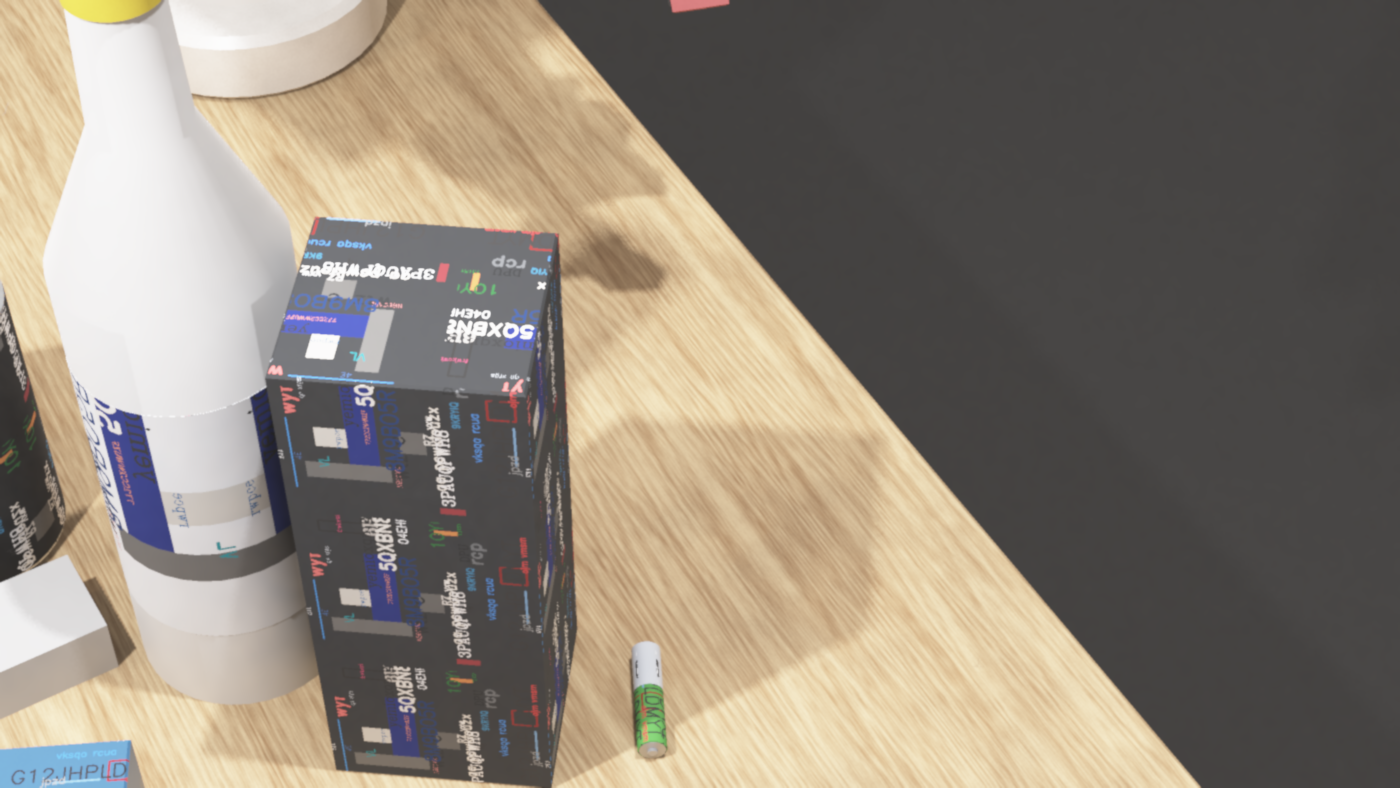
State how much farther from the camera the battery seen at (649, 700) is than the box seen at (431, 494).
(a) 19.5 centimetres
(b) 12.1 centimetres
(b) 12.1 centimetres
please estimate depth for point (1266, 507)
(a) 130.6 centimetres
(b) 89.3 centimetres
(c) 190.9 centimetres
(d) 61.1 centimetres
(c) 190.9 centimetres
What's the distance to point (1095, 59) from the camera position?
(a) 475.8 centimetres
(b) 231.7 centimetres
(b) 231.7 centimetres
Quick one: depth of point (5, 468)?
(a) 54.3 centimetres
(b) 82.6 centimetres
(c) 191.1 centimetres
(d) 125.7 centimetres
(b) 82.6 centimetres
Measure the straight-line distance from the box seen at (431, 494) to the battery seen at (649, 700).
(a) 9.1 centimetres
(b) 5.2 centimetres
(c) 3.0 centimetres
(d) 15.7 centimetres
(d) 15.7 centimetres
